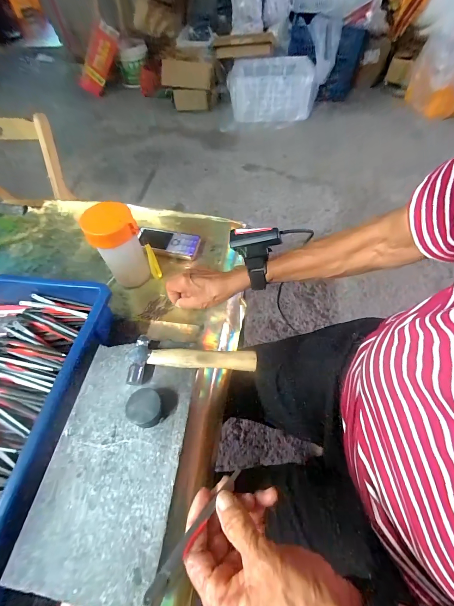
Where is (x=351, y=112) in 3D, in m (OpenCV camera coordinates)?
(0.914, -1.395, 2.030)

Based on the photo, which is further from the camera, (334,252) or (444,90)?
(444,90)

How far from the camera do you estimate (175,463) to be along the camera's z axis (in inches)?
11.10

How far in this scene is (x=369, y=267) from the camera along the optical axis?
35.0cm

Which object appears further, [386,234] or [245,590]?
[386,234]

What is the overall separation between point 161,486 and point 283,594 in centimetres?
14.2

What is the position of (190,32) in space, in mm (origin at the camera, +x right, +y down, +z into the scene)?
(-248, -1856, 1899)

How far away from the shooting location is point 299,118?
1972mm

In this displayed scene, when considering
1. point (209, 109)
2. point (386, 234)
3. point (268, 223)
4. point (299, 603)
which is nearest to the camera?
point (299, 603)

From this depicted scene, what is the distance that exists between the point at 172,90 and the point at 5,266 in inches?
76.89

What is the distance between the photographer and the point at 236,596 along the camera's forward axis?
17.6cm

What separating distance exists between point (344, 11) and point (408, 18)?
1.342 feet

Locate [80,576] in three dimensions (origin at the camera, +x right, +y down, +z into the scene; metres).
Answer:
(-0.125, 0.233, 0.236)

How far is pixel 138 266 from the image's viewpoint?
0.457 metres

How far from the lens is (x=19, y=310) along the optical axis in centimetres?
45.4

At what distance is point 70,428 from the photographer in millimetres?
302

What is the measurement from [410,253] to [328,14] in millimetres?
2368

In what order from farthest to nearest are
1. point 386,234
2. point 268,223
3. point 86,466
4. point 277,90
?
point 277,90 > point 268,223 > point 386,234 > point 86,466

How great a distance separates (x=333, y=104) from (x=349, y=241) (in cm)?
222.0

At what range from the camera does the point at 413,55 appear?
1.850 meters

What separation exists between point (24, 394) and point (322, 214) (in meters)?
1.400

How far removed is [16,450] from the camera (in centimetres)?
29.8

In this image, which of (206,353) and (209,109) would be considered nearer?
(206,353)
